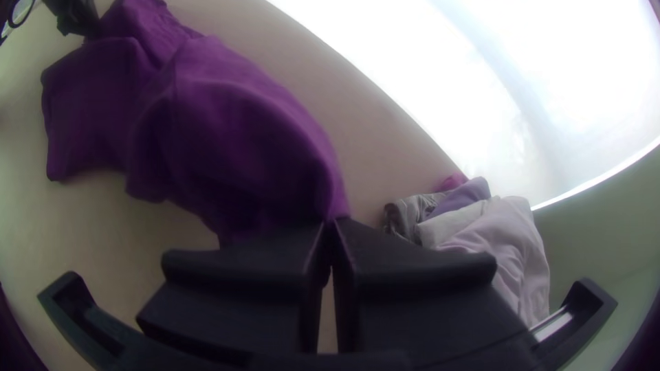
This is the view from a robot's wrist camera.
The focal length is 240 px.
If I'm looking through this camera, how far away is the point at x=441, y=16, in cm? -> Depth: 44.7 centimeters.
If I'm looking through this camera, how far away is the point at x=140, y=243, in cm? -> Depth: 16.4 centimeters.
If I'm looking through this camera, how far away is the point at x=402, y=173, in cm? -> Depth: 34.4 centimeters.
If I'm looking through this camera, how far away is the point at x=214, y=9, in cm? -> Depth: 31.3 centimeters.
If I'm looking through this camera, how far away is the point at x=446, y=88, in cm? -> Depth: 56.1 centimeters.
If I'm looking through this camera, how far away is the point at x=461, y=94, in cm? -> Depth: 54.4 centimeters.
